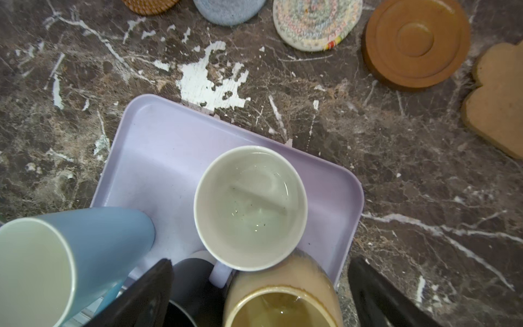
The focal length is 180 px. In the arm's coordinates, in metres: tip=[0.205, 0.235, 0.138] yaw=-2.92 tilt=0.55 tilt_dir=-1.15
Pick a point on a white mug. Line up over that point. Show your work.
White mug: pixel (251, 196)
Where the gripper would land: (270, 217)
Offset right in the picture ≈ -0.023 m
Offset up in the picture ≈ 0.022 m
Picture right, in the arm's axes = (cos(yaw), sin(yaw)) = (cos(-2.92), sin(-2.92)) = (-0.976, -0.220)
Picture up, in the arm's axes = (-sin(yaw), cos(yaw)) = (0.220, -0.976)
Move = offset right × picture right + offset up × picture up = -0.023 × (-0.976, -0.220) + 0.022 × (0.220, -0.976) = (0.027, -0.016) m
Goal = tip + move = (0.205, 0.235) + (0.027, -0.016) = (0.232, 0.219) m
Distance to move = √(0.027² + (-0.016)²) = 0.031 m
Lined up before moving (within 0.02 m)? 0.031 ≥ 0.02, so no
